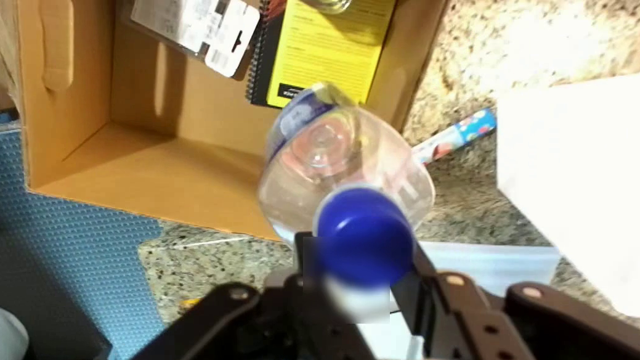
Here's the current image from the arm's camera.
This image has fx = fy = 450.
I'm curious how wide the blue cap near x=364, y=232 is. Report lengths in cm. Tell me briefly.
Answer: Width-wise, the blue cap near x=364, y=232 comes in at 3.0 centimeters.
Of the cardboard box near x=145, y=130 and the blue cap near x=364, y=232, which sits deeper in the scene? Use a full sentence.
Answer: Out of the cardboard box near x=145, y=130 and the blue cap near x=364, y=232, the one further from the camera is the cardboard box.
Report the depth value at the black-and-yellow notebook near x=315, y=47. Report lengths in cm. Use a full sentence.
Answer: In this image, the depth of the black-and-yellow notebook near x=315, y=47 is roughly 62.3 centimeters.
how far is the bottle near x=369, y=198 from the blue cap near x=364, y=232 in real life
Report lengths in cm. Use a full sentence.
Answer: In the real scene, the blue cap near x=364, y=232 and the bottle near x=369, y=198 are separated by 1.4 centimeters, point to point.
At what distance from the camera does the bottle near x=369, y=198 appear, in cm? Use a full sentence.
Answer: In this image, the depth of the bottle near x=369, y=198 is roughly 15.1 centimeters.
